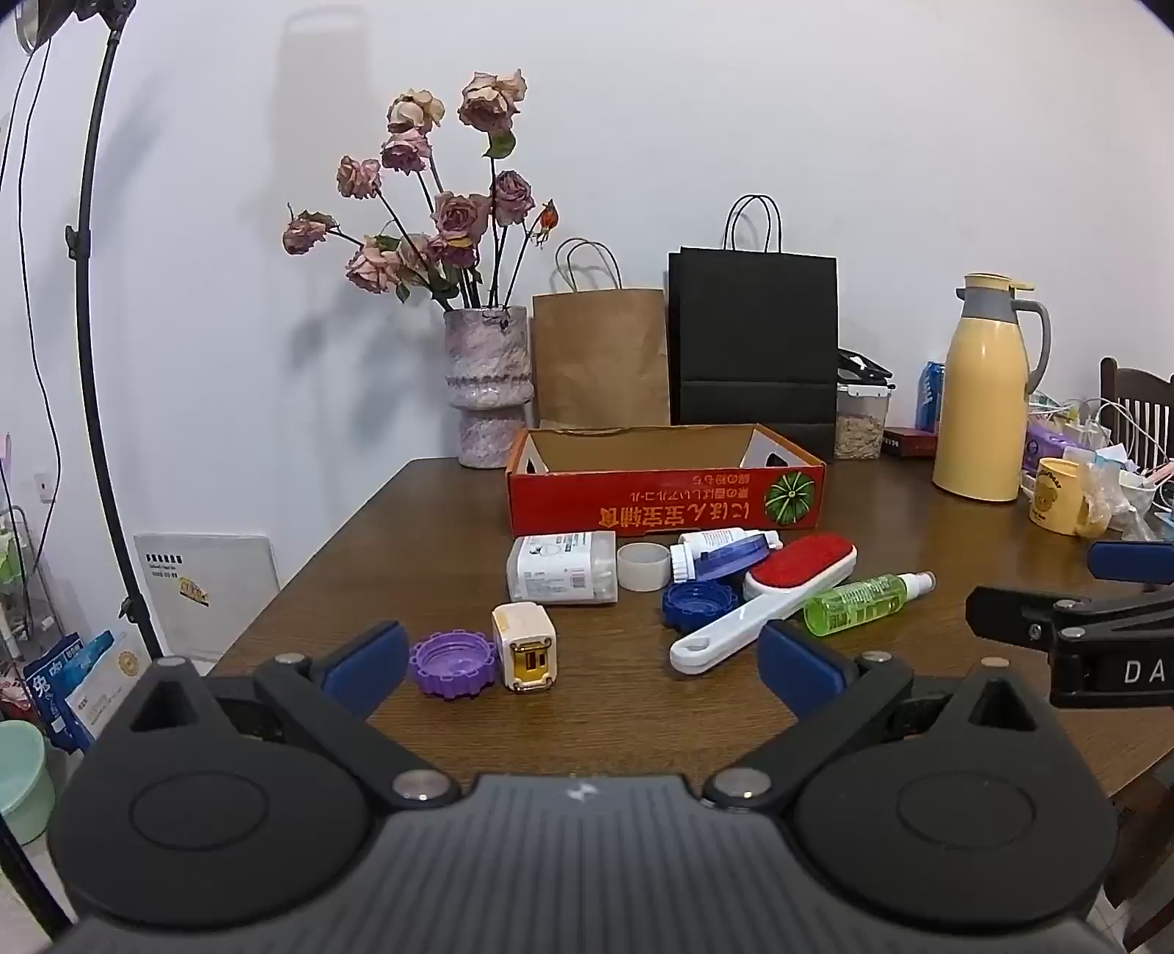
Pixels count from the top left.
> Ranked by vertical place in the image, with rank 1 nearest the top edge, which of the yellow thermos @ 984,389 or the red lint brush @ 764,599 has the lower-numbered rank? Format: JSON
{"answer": "the yellow thermos"}
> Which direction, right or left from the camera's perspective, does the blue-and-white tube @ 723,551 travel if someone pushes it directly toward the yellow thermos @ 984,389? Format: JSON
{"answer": "right"}
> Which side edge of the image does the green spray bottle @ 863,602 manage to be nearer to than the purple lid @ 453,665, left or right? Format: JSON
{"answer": "right"}
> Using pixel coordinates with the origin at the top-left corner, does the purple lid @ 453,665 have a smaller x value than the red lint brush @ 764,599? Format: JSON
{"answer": "yes"}
